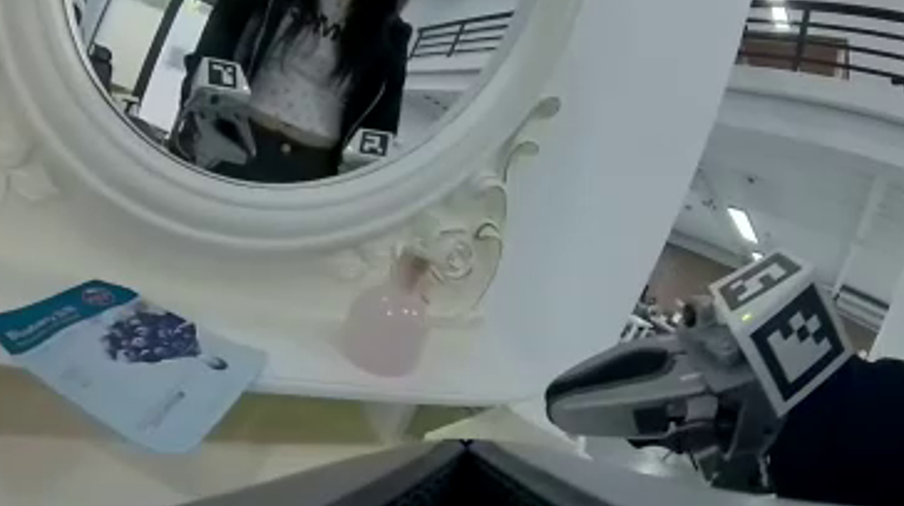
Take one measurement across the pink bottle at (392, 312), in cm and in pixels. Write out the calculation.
Actual size ≈ 6.9 cm
Opposite edges: (359, 296), (427, 330)
Size in pixels = √((427 - 359)² + (330 - 296)²) = 76 px
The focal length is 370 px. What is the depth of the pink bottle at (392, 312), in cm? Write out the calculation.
Depth = focal length · actual size / size in pixels = 370 · 6.9 / 76 = 33.6 cm
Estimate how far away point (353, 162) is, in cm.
34.5
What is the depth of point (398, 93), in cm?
35.8
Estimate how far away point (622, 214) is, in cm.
68.8
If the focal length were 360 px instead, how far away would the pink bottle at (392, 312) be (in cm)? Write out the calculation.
Depth = focal length · actual size / size in pixels = 360 · 6.9 / 76 = 32.7 cm
